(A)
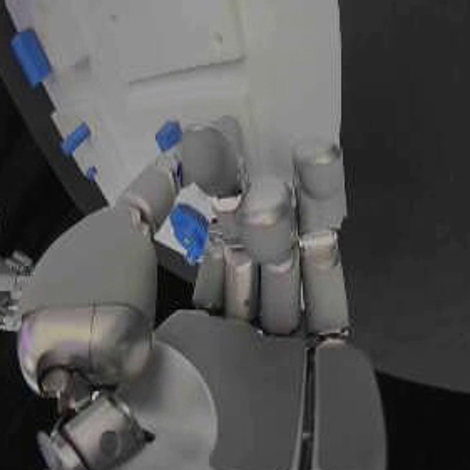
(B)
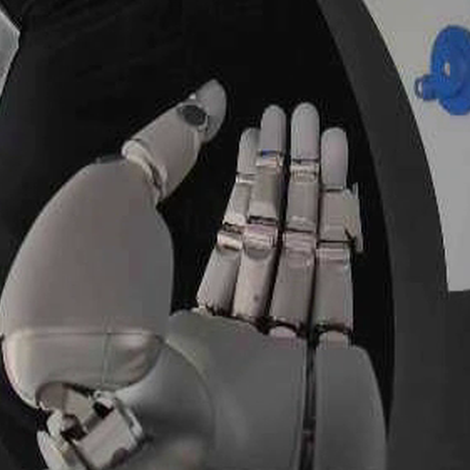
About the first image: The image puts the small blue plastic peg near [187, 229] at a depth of 0.23 m.
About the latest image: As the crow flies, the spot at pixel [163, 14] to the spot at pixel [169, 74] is 0.28 m.
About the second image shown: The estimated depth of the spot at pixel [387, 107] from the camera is 0.24 m.
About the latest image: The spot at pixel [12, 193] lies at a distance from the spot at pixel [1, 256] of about 0.26 m.
